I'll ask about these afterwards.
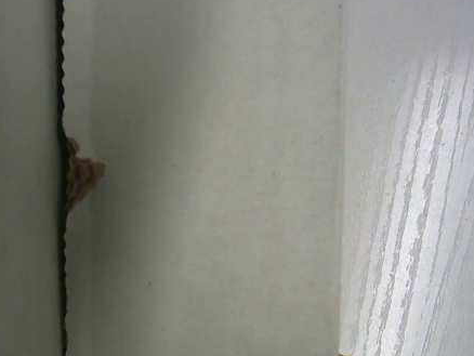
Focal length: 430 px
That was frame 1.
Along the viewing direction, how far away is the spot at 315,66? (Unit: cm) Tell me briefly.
Estimated at 6.1 centimeters.
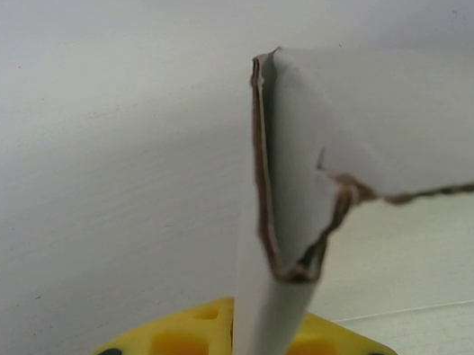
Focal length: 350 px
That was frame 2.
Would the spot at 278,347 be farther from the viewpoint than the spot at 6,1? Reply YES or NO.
NO.
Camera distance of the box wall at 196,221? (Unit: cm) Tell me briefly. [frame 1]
Maybe 6.0 centimeters.
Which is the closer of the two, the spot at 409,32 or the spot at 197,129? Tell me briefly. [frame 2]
The spot at 197,129 is nearer.
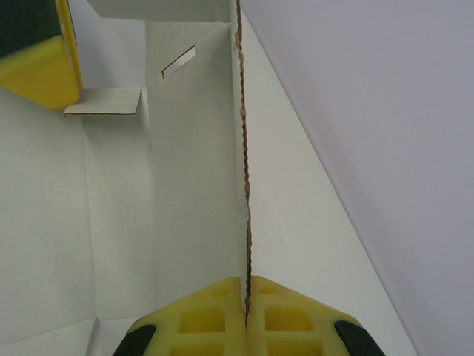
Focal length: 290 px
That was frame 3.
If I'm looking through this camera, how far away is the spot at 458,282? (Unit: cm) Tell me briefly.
Roughly 41.7 centimeters from the viewpoint.
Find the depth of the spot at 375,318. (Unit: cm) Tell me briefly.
Its depth is about 42.0 centimeters.
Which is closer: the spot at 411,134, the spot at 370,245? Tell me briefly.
The spot at 411,134 sits closer.
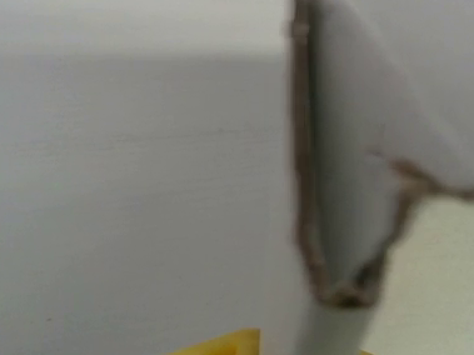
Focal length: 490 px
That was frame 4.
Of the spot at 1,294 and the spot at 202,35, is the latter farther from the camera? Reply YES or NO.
YES.
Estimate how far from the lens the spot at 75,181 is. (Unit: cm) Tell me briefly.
Depth: 23.1 centimeters.
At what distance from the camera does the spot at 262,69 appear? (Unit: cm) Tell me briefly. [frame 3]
Around 50.7 centimeters.
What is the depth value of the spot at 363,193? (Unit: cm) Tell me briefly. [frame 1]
About 16.3 centimeters from the camera.
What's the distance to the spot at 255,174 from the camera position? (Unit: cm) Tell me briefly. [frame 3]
It's about 37.2 centimeters away.
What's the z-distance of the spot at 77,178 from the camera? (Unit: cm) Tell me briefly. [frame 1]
That's 5.9 centimeters.
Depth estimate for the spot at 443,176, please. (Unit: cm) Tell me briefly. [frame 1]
16.5 centimeters.
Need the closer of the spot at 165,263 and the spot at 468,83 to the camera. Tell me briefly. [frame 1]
The spot at 165,263, I think.
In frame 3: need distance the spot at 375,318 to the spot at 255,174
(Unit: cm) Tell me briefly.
approx 28.1 centimeters
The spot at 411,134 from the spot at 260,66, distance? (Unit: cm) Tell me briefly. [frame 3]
Close to 26.7 centimeters.
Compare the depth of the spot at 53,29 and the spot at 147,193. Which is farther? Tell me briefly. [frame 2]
The spot at 53,29 is the farther one.
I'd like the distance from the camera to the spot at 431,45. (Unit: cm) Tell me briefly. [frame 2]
Looks like 23.8 centimeters.
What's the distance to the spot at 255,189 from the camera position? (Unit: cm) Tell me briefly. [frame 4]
About 25.2 centimeters from the camera.
